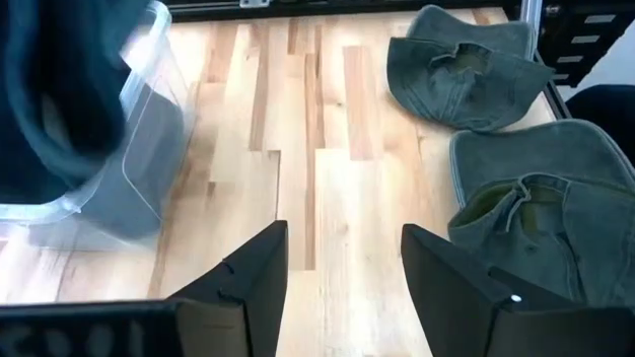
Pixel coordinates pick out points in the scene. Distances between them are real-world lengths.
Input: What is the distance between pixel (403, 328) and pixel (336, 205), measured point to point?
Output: ~153 mm
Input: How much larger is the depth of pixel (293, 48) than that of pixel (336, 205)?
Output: ~155 mm
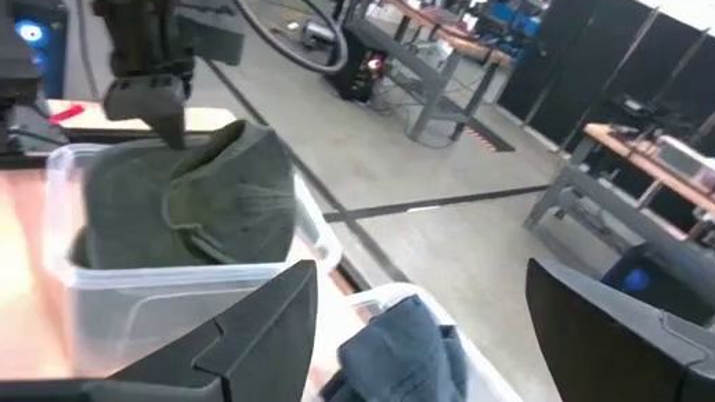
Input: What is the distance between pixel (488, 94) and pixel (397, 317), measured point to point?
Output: ~5192 mm
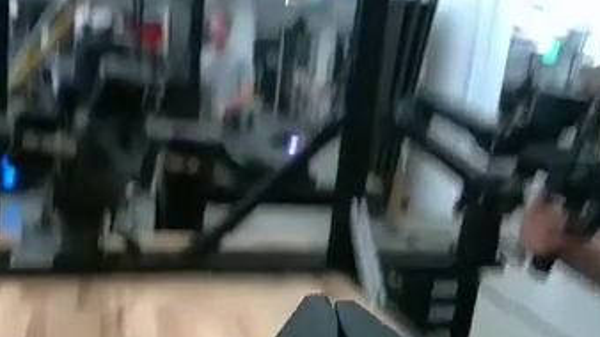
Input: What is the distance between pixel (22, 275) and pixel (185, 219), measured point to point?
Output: ~504 mm
